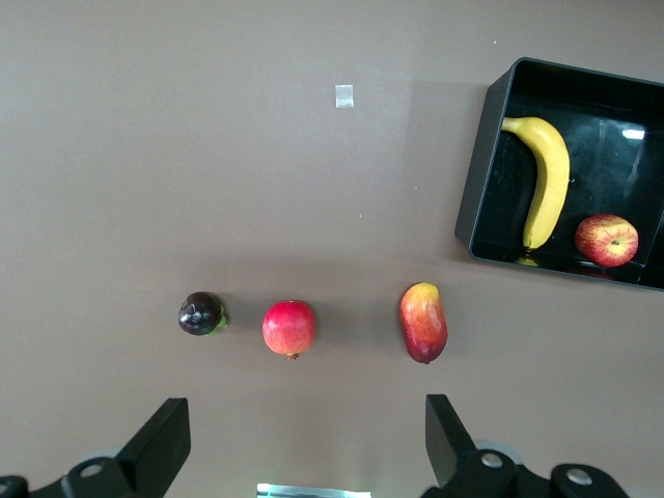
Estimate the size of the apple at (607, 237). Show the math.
Actual span ≈ 6.9 cm
Edge pixels: (595, 262), (618, 217)
Apparent span = √((618 - 595)² + (262 - 217)²) = 51 px
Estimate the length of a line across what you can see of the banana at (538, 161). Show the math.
Actual span ≈ 15.8 cm
Edge pixels: (531, 118), (551, 231)
Apparent span = √((551 - 531)² + (231 - 118)²) = 115 px
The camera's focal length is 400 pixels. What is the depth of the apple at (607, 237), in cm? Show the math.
Depth = focal length · actual span / apparent span = 400 · 6.9 / 51 = 54.1 cm
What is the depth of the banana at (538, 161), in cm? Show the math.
Depth = focal length · actual span / apparent span = 400 · 15.8 / 115 = 55.0 cm
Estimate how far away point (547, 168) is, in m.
0.543
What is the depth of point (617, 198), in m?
0.588
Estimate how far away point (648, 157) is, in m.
0.575
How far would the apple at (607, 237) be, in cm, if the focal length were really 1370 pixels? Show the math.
Depth = focal length · actual span / apparent span = 1370 · 6.9 / 51 = 185.4 cm
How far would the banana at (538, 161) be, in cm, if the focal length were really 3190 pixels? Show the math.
Depth = focal length · actual span / apparent span = 3190 · 15.8 / 115 = 438.3 cm
